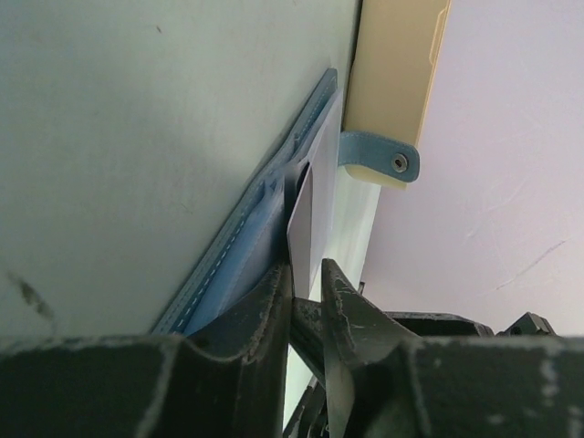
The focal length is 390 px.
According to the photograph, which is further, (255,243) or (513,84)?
(513,84)

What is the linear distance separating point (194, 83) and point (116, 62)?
0.070 ft

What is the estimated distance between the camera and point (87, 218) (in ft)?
0.205

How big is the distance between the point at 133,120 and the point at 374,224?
0.668m

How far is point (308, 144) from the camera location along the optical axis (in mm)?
149

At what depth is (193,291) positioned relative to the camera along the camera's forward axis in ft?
0.322

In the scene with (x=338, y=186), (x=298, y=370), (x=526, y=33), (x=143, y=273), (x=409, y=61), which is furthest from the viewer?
(x=526, y=33)

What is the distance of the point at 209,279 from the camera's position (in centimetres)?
10.5

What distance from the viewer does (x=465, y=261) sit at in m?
0.672

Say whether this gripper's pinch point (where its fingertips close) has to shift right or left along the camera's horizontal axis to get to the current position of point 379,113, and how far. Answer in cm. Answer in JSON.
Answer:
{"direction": "right", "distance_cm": 4.3}

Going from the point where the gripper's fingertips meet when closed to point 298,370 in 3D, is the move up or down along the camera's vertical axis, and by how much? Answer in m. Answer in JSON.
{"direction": "down", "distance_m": 0.097}

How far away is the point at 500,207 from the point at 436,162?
13.0cm

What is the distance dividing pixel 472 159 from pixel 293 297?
0.598 metres

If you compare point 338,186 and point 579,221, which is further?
point 579,221

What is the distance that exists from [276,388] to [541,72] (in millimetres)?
707

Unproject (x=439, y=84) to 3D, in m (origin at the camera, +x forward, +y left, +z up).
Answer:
(0.650, -0.249, 0.227)

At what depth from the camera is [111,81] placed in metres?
0.061

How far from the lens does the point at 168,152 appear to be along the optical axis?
0.255ft

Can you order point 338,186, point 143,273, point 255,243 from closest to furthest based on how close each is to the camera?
point 143,273, point 255,243, point 338,186

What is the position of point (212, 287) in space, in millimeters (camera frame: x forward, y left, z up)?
(104, 21, -18)

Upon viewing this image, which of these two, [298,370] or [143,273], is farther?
[298,370]

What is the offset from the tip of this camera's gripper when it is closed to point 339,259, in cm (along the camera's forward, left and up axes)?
(21.1, -4.0, -1.9)

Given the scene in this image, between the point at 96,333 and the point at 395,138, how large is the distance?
0.182 m

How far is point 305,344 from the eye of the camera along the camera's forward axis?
14.7 centimetres

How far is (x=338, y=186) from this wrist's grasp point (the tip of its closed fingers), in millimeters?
125

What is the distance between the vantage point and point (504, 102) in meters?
0.624

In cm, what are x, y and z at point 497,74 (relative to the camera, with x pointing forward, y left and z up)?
(62.1, -33.5, 23.5)
